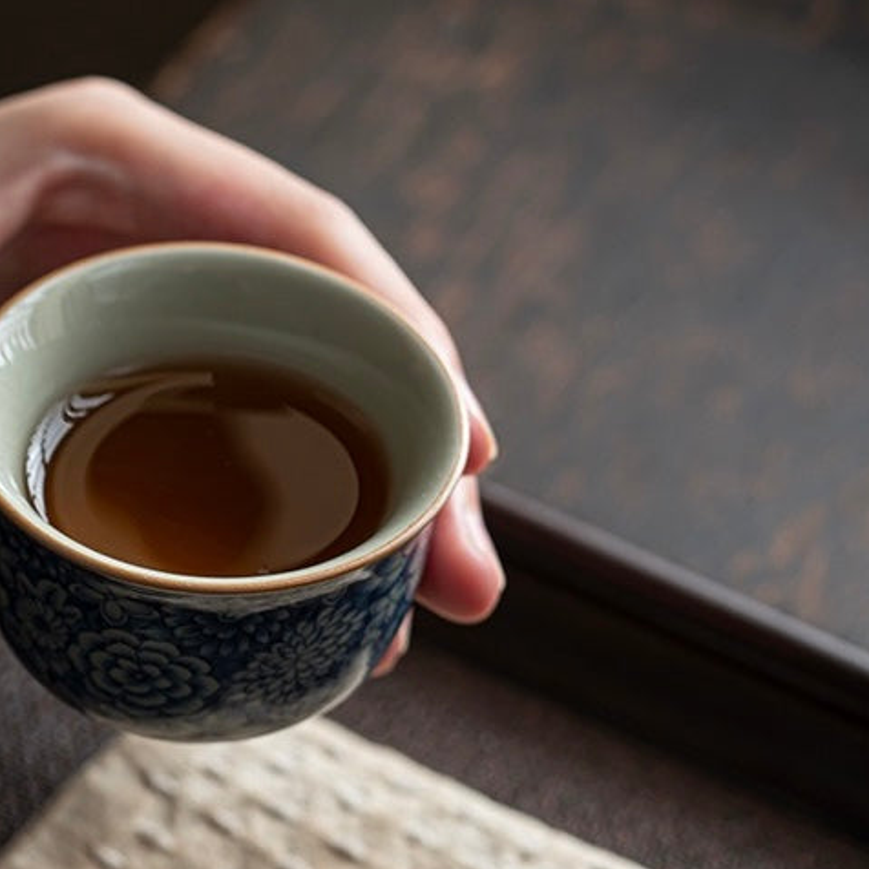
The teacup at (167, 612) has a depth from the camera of 0.40 m.
